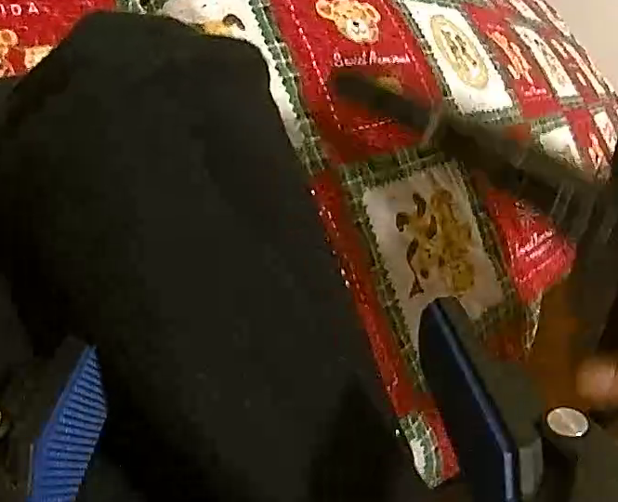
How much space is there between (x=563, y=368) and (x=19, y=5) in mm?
238

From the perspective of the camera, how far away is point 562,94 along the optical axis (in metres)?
0.43

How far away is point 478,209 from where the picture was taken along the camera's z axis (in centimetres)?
27.3

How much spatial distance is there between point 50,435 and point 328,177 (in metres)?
0.15

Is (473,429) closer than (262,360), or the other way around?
(473,429)

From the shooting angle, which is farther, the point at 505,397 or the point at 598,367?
the point at 598,367

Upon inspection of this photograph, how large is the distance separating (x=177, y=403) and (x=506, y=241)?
22.0cm

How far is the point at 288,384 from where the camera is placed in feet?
0.39

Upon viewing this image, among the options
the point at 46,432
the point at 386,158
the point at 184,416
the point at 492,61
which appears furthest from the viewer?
the point at 492,61

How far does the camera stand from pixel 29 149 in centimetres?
10.3

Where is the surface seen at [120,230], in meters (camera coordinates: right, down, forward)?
(-0.036, -0.003, 0.106)

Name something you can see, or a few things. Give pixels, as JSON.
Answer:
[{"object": "black pants", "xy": [172, 213]}]

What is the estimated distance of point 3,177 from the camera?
10.6cm

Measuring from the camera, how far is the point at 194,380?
10.9cm

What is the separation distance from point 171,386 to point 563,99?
0.42m

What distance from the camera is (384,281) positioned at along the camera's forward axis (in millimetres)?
221

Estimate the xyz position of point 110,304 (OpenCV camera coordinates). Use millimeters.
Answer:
(-38, 11, 106)

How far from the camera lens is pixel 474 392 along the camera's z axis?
93mm
